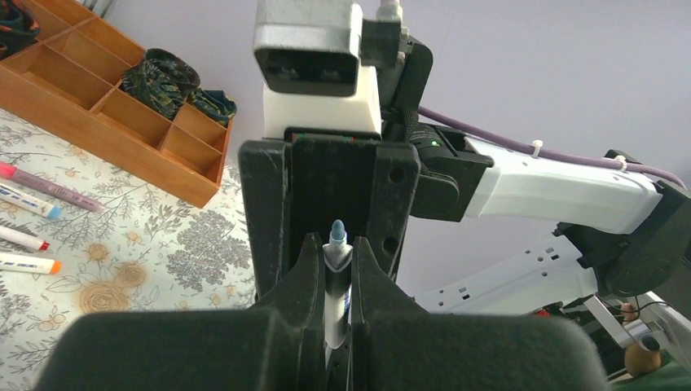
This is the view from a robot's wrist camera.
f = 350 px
> Would a gripper entering from the left border of the photo reach the white pen at pixel x=15, y=262 sooner than one entering from the right border?
[A] no
[B] yes
B
> Which side edge of the image, left or right, would the pink cap at pixel x=8, y=169 reach if pushed sideways along the longest route out?
[A] right
[B] left
A
> Is the pink cap at pixel x=8, y=169 in the direction the gripper goes when it moves right in the camera image?
[A] yes
[B] no
B
